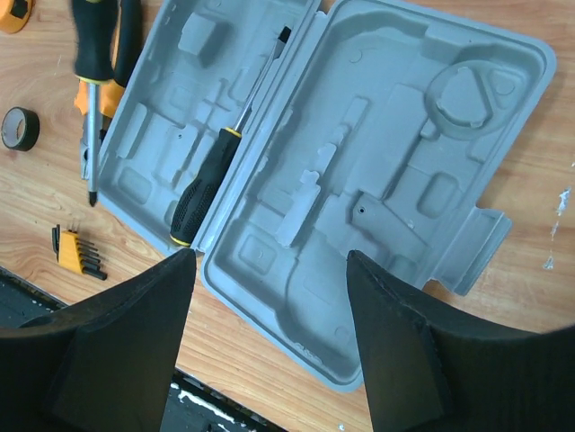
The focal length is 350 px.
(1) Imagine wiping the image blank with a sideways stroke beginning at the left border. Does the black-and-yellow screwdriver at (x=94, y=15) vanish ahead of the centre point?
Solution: Yes.
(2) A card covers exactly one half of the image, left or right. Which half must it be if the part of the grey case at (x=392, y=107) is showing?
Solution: Left.
